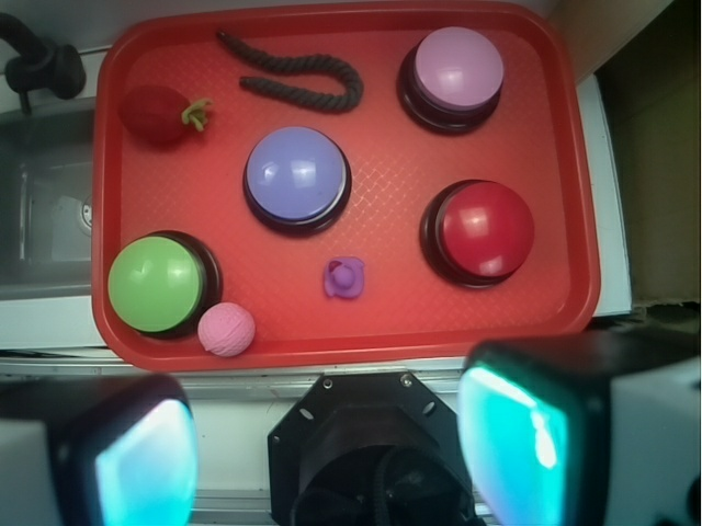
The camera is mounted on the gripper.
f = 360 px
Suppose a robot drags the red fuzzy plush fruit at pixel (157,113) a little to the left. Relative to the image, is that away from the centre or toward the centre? Away from the centre.
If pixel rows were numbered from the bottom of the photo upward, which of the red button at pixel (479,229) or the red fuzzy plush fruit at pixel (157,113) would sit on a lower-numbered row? The red button.
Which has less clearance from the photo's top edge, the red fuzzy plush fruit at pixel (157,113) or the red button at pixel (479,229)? The red fuzzy plush fruit.
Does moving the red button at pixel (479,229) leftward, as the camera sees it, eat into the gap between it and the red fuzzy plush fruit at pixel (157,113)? Yes.
